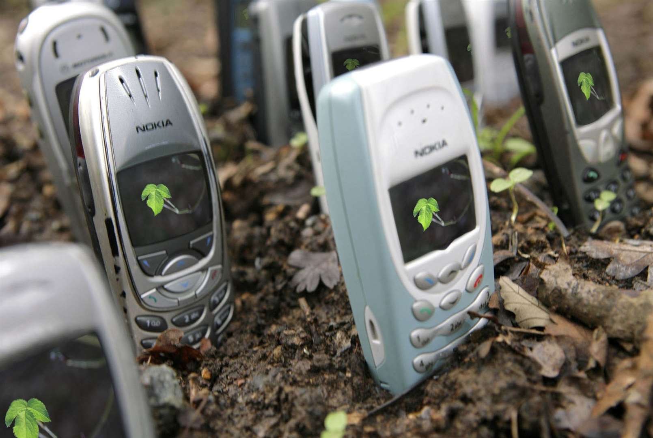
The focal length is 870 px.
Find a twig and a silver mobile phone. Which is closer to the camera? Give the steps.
Twig: at (529, 197), depth ≈ 30.9 cm
Silver mobile phone: at (153, 198), depth ≈ 27.4 cm
Depths: 27.4 < 30.9
Closer: silver mobile phone
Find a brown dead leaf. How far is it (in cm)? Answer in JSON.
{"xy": [170, 351], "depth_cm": 26.5}
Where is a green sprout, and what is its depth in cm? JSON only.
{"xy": [511, 185], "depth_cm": 29.4}
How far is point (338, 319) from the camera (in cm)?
28.0
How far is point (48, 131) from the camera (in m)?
0.337
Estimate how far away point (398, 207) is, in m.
0.236
